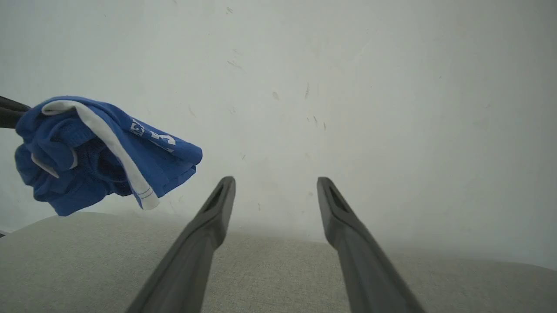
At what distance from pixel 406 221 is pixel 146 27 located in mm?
668

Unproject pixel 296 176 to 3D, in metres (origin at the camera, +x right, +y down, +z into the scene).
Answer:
(0.041, 0.044, 0.458)

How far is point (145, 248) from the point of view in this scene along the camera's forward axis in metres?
0.369

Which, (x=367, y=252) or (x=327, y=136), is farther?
(x=327, y=136)

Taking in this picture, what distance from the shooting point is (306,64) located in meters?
0.383

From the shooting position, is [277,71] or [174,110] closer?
[277,71]

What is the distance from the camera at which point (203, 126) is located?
478 millimetres

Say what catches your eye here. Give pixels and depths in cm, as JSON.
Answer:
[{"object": "pale wall", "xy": [348, 87], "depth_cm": 37.7}]

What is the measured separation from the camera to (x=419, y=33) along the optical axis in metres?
0.327

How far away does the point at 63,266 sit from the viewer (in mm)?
323

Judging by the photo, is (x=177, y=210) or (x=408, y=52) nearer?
(x=408, y=52)

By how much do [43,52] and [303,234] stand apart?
828 mm

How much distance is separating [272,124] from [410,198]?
0.304 m

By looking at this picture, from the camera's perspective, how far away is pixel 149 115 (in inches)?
19.92

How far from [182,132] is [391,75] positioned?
1.453 ft

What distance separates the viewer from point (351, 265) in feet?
0.216

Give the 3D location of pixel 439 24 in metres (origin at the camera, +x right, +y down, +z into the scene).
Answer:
(0.248, -0.202, 0.317)

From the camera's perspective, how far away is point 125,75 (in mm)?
488
